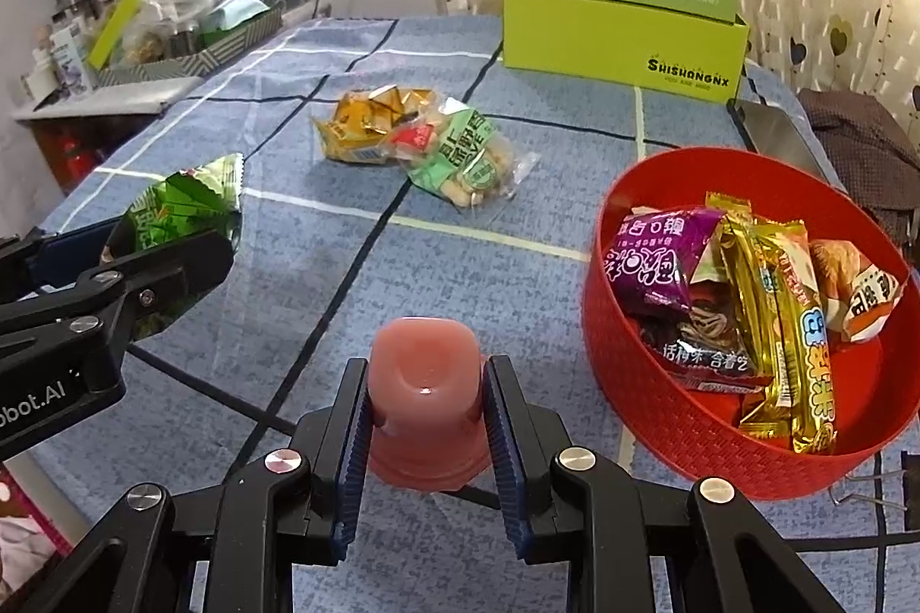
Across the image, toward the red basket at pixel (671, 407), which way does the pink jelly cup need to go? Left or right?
Right.
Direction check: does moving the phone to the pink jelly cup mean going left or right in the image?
Left.
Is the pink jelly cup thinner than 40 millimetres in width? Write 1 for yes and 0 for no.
1
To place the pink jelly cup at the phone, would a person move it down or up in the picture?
Up.
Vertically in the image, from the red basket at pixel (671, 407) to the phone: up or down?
Up.
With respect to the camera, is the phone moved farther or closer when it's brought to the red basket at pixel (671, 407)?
Closer.
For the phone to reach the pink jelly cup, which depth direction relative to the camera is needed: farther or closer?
Closer.
